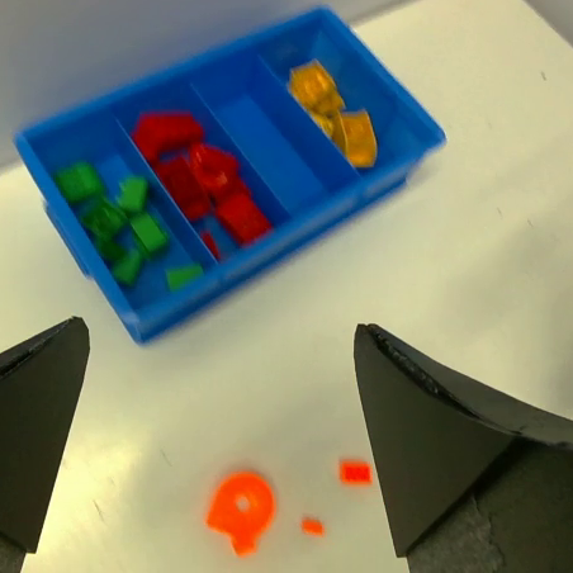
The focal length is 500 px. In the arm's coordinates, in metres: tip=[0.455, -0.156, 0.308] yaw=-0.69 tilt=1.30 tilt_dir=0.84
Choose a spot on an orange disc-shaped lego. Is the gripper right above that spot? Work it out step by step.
Orange disc-shaped lego: pixel (242, 510)
Where the gripper would land: (189, 434)
Offset right in the image ≈ 0.045 m
Offset up in the image ≈ -0.058 m
Image right, in the arm's axes = (cos(yaw), sin(yaw)) = (cos(-0.69), sin(-0.69)) = (0.771, -0.637)
Image up, in the arm's axes = (-sin(yaw), cos(yaw)) = (0.637, 0.771)
Move = offset right * image right + offset up * image up = 0.045 * (0.771, -0.637) + (-0.058) * (0.637, 0.771) = (-0.002, -0.073) m
Goal = tip + move = (0.455, -0.156) + (-0.002, -0.073) = (0.453, -0.229) m
Length of the move = sqrt((-0.002)^2 + (-0.073)^2) = 0.073 m
Lined up (within 0.02 m)? 0.073 >= 0.02, so no
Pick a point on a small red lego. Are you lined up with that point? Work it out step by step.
Small red lego: pixel (238, 214)
Where the gripper would land: (189, 434)
Offset right in the image ≈ 0.035 m
Offset up in the image ≈ 0.192 m
Image right, in the arm's axes = (cos(yaw), sin(yaw)) = (cos(-0.69), sin(-0.69)) = (0.771, -0.637)
Image up, in the arm's axes = (-sin(yaw), cos(yaw)) = (0.637, 0.771)
Move = offset right * image right + offset up * image up = 0.035 * (0.771, -0.637) + 0.192 * (0.637, 0.771) = (0.149, 0.126) m
Goal = tip + move = (0.455, -0.156) + (0.149, 0.126) = (0.604, -0.030) m
Length of the move = sqrt(0.149^2 + 0.126^2) = 0.195 m
Lined up (within 0.02 m)? 0.195 >= 0.02, so no
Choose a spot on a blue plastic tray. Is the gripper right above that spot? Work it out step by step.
Blue plastic tray: pixel (301, 180)
Where the gripper would land: (189, 434)
Offset right in the image ≈ 0.105 m
Offset up in the image ≈ 0.259 m
Image right, in the arm's axes = (cos(yaw), sin(yaw)) = (cos(-0.69), sin(-0.69)) = (0.771, -0.637)
Image up, in the arm's axes = (-sin(yaw), cos(yaw)) = (0.637, 0.771)
Move = offset right * image right + offset up * image up = 0.105 * (0.771, -0.637) + 0.259 * (0.637, 0.771) = (0.246, 0.133) m
Goal = tip + move = (0.455, -0.156) + (0.246, 0.133) = (0.701, -0.023) m
Length of the move = sqrt(0.246^2 + 0.133^2) = 0.280 m
Lined up (within 0.02 m)? 0.280 >= 0.02, so no
